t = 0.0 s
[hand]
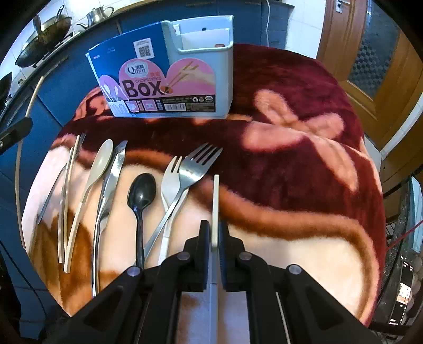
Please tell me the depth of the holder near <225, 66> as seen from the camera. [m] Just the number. 0.128
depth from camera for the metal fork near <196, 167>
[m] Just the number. 0.135
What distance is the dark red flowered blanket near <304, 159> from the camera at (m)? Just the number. 0.141
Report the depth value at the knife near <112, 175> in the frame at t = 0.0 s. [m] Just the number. 0.150
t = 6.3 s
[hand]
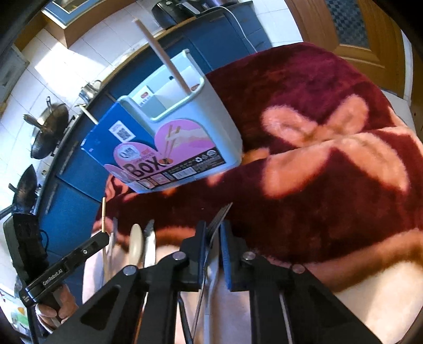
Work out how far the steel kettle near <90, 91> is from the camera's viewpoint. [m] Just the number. 0.640
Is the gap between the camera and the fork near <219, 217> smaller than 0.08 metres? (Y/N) N
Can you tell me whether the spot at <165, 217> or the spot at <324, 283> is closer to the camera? spot at <324, 283>
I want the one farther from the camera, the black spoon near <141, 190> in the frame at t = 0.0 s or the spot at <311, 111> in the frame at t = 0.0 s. spot at <311, 111> in the frame at t = 0.0 s
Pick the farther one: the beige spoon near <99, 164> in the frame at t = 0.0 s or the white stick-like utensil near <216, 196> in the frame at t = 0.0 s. beige spoon
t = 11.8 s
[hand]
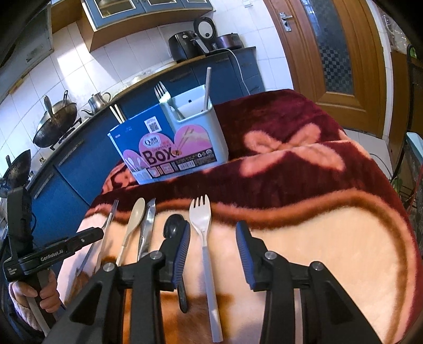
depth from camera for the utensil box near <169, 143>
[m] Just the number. 0.226
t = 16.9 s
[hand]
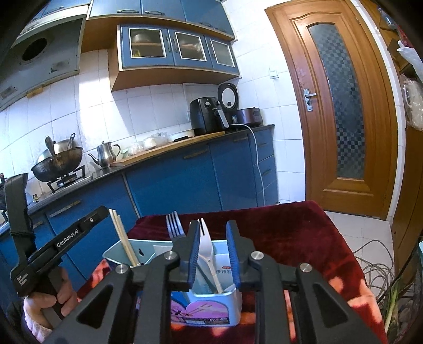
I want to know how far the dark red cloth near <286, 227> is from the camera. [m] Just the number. 0.337
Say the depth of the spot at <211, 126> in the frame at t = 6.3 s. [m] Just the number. 0.134
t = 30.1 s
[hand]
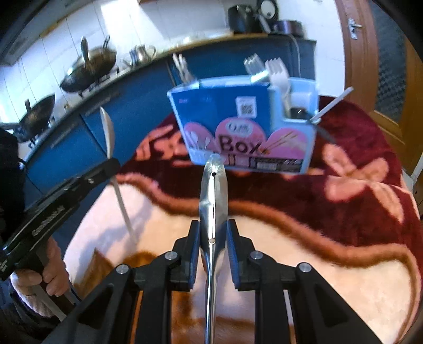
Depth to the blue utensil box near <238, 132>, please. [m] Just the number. 0.181
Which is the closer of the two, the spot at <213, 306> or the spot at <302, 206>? spot at <213, 306>
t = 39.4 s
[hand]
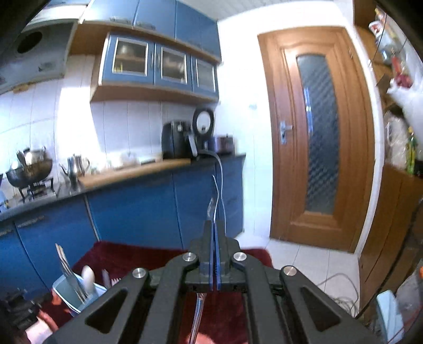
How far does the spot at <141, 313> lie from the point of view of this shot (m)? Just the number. 0.048
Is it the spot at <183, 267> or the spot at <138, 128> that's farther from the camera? spot at <138, 128>
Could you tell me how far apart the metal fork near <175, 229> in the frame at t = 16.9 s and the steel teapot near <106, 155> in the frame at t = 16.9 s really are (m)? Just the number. 0.897
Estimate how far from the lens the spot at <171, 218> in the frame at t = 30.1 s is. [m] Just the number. 0.199
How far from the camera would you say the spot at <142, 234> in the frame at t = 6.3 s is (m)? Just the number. 0.178
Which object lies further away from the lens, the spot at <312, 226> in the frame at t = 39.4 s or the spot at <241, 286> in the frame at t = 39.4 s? spot at <312, 226> in the frame at t = 39.4 s
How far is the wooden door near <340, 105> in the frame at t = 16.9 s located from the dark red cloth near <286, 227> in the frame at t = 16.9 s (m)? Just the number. 1.130
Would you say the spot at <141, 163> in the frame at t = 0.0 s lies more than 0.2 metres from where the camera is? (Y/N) N
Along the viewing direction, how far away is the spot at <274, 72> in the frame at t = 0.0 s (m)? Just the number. 0.220
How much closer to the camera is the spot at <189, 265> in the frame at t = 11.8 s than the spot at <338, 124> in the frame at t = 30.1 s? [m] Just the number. 0.095
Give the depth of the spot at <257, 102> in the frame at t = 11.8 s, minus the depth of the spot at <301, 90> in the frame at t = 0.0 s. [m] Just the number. 0.191
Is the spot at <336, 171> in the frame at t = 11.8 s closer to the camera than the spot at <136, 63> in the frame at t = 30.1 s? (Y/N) Y
